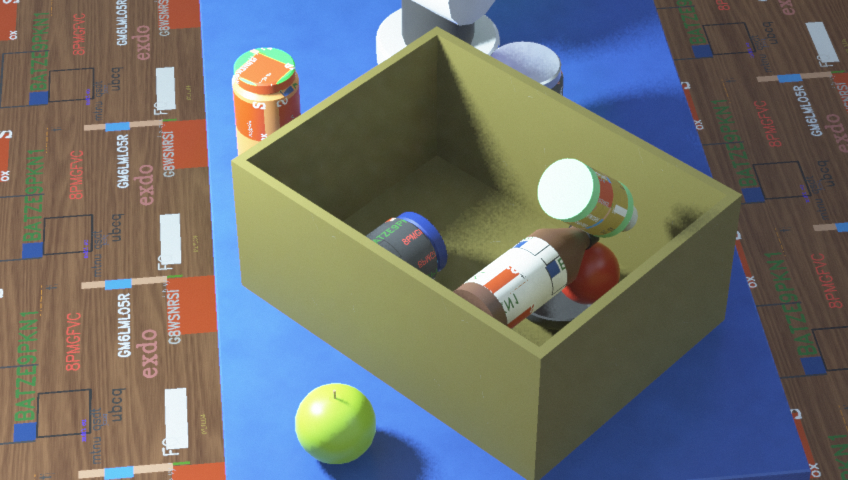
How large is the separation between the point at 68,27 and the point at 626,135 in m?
1.741

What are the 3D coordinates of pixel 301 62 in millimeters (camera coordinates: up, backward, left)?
(209, -2392, 144)

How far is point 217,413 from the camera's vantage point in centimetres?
286.8

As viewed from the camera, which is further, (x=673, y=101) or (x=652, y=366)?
(x=673, y=101)

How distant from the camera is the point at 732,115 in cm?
335.8

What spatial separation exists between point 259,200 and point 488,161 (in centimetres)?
31.1

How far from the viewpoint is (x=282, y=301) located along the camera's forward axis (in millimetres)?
2070

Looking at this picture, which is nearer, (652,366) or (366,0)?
(652,366)

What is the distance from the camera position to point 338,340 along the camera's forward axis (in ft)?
6.665

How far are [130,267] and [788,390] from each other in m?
1.001

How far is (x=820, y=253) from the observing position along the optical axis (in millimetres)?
3111

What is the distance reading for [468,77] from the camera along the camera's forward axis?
7.053 feet

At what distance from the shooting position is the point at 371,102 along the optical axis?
211.7cm

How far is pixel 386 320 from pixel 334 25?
1.984 feet

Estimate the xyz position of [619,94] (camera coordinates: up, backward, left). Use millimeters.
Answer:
(168, -2347, -226)

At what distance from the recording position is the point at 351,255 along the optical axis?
1932 mm

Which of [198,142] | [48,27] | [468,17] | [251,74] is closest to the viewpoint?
[251,74]
